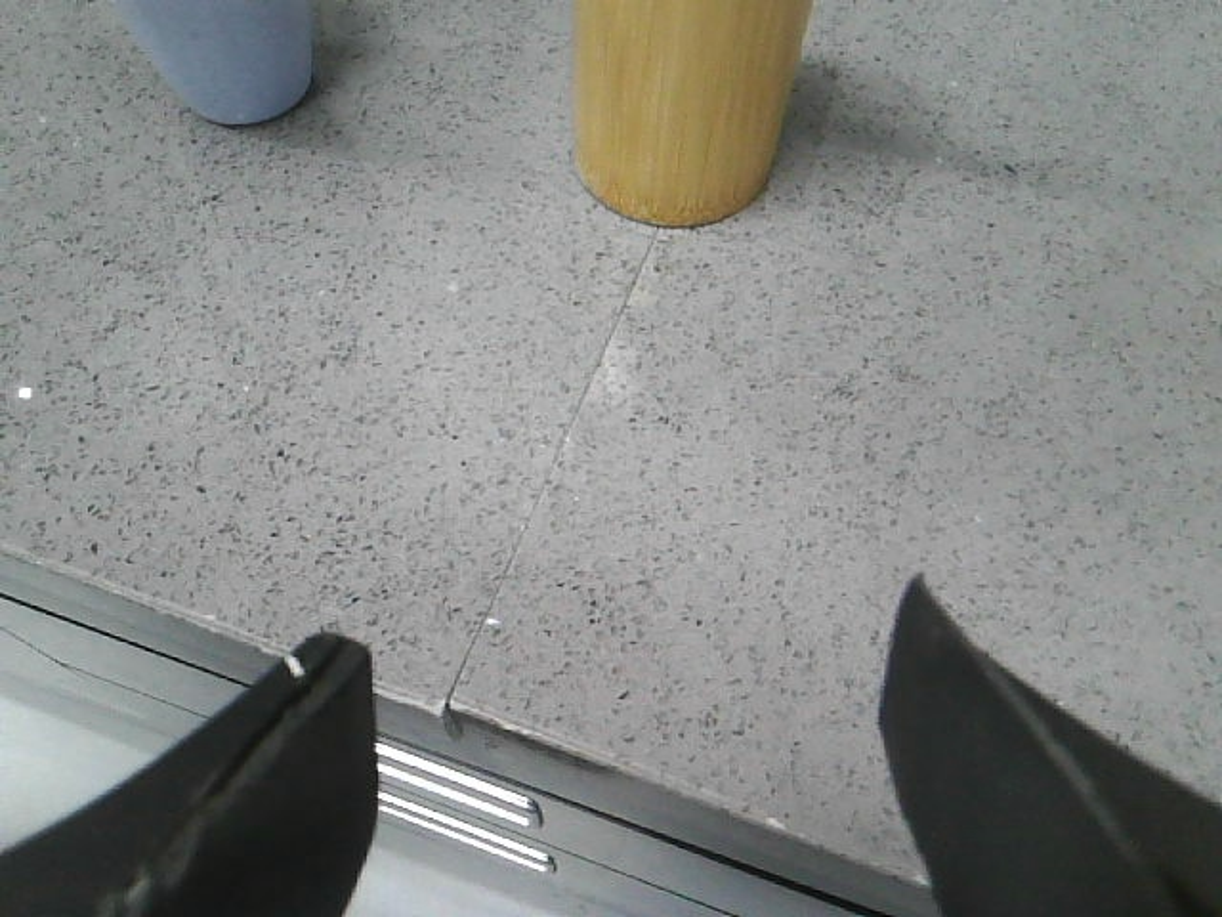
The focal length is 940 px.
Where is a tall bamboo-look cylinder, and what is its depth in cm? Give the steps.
Location: (684, 81)
Edge pixels: (575, 112), (783, 112)
Size in pixels = 783 - 575 = 208 px
Actual size ≈ 7.4 cm
Distance = focal length × actual size / size in pixels = 940 × 7.4 / 208 = 33.4 cm
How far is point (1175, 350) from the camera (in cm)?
33.8
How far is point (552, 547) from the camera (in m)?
0.295
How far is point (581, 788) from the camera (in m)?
0.292
